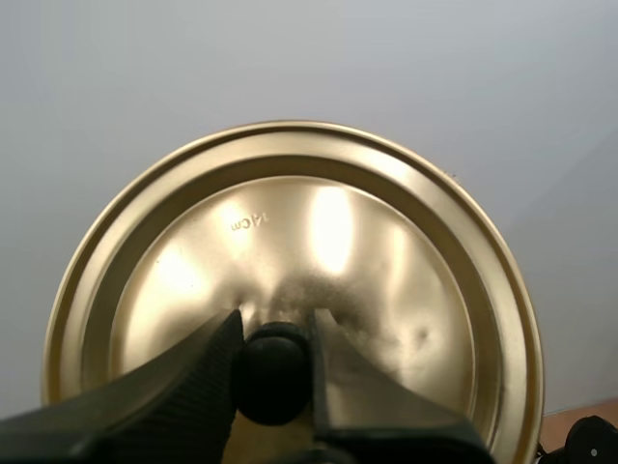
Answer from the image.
Any idea how far the surface at (458, 125) is from the surface at (238, 252)?
A) 151.5 centimeters B) 74.7 centimeters C) 36.8 centimeters D) 307.3 centimeters
C
What is the depth value of the surface at (130, 293)?
A) 67.5 centimeters B) 40.9 centimeters C) 15.0 centimeters D) 24.8 centimeters
C
What is the depth value of the surface at (63, 298)?
A) 54.6 centimeters B) 108.0 centimeters C) 13.9 centimeters D) 27.6 centimeters
C
From where this photo was taken, how far away is the surface at (458, 125)?
A) 43.4 centimeters B) 22.5 centimeters
A
Estimate depth: the surface at (527, 378).
A) 12.5 centimeters B) 25.2 centimeters
A
which is deeper the surface at (463, 151) or the surface at (217, 16)
A) the surface at (217, 16) B) the surface at (463, 151)
B
